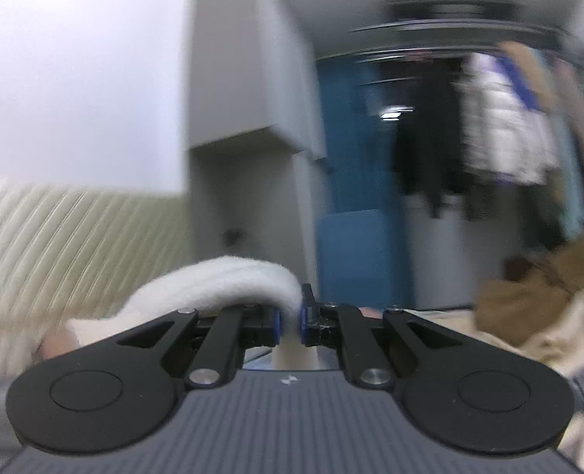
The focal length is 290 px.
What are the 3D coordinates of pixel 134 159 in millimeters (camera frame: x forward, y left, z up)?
(1164, 727, 351)

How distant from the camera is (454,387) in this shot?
5.2 cm

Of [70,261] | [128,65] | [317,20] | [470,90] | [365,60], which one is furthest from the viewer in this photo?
[365,60]

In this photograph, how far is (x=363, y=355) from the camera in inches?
2.78

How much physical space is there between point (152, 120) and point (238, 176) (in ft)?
2.010

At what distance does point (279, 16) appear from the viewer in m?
1.413

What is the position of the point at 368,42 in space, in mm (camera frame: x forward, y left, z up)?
(2050, -670, 1688)

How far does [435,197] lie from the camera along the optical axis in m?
1.322

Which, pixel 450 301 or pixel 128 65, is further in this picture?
pixel 450 301

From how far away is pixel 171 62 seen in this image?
133.9cm

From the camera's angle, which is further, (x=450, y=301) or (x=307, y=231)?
(x=450, y=301)

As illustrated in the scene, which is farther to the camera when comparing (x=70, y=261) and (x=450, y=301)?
(x=450, y=301)

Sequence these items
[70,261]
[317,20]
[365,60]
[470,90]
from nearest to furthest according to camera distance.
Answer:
[70,261] < [470,90] < [317,20] < [365,60]

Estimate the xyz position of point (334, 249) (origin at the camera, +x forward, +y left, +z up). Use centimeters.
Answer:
(154.6, -22.9, -6.9)

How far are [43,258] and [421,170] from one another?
1660mm

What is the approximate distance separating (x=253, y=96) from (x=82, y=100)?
2.565 ft

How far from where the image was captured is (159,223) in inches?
43.61

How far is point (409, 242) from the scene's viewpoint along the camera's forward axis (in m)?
2.199

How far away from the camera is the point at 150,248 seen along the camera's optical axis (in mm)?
1036

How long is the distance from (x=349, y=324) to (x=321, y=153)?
2008 mm

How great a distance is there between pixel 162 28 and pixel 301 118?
103.1 centimetres

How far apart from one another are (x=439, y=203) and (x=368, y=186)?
969 mm

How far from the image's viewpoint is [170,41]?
51.69 inches
